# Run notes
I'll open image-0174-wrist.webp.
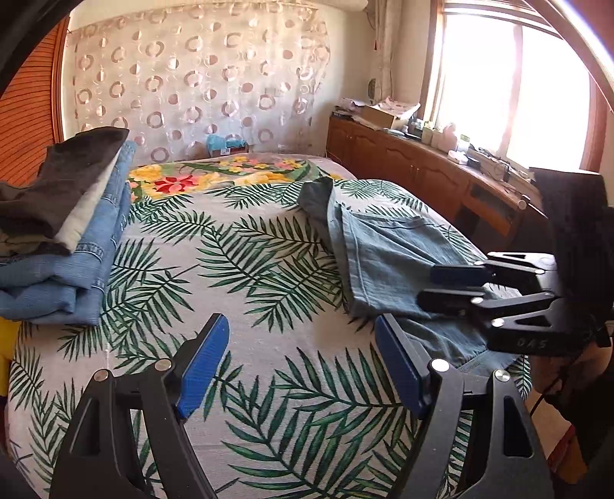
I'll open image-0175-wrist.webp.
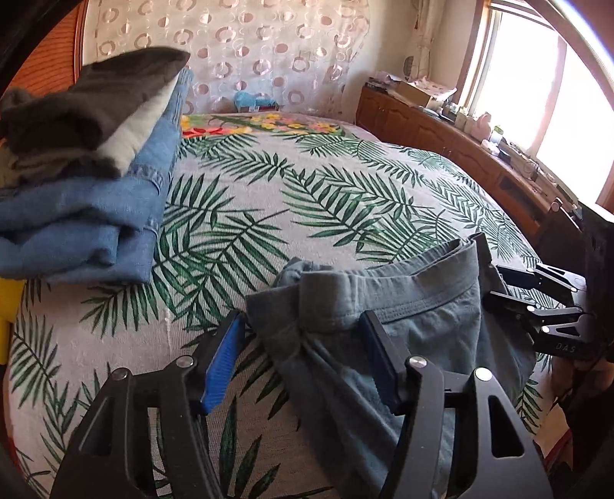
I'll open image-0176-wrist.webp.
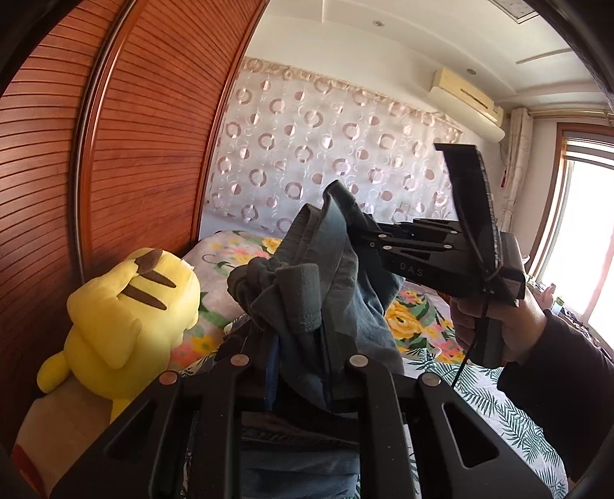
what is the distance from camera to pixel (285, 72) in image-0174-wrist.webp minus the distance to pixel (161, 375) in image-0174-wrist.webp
146.9 cm.
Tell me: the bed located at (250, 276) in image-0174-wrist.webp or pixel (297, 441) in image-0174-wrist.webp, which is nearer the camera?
Pixel (297, 441) in image-0174-wrist.webp.
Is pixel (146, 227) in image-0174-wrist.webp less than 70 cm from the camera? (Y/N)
Y.
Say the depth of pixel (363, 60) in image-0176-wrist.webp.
144.2 cm.
